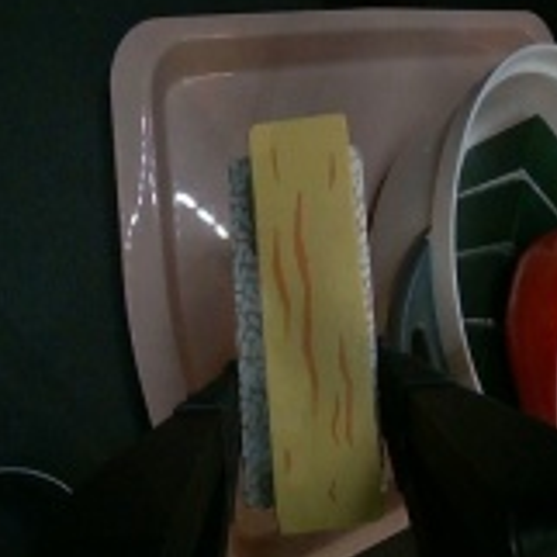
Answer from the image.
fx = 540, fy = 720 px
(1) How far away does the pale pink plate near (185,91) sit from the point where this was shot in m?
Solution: The camera sees the pale pink plate near (185,91) at a depth of 0.207 m.
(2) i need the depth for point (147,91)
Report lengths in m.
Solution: Point (147,91) is at a depth of 0.190 m.
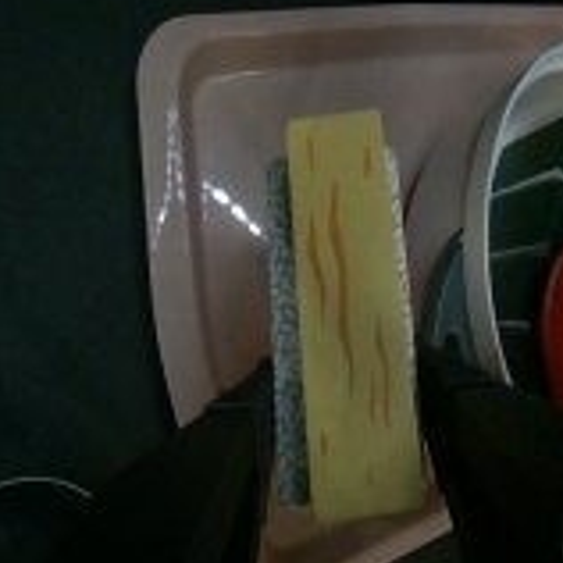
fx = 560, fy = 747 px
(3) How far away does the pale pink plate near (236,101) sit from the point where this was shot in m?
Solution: The camera sees the pale pink plate near (236,101) at a depth of 0.213 m.
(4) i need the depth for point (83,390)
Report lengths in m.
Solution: Point (83,390) is at a depth of 0.181 m.
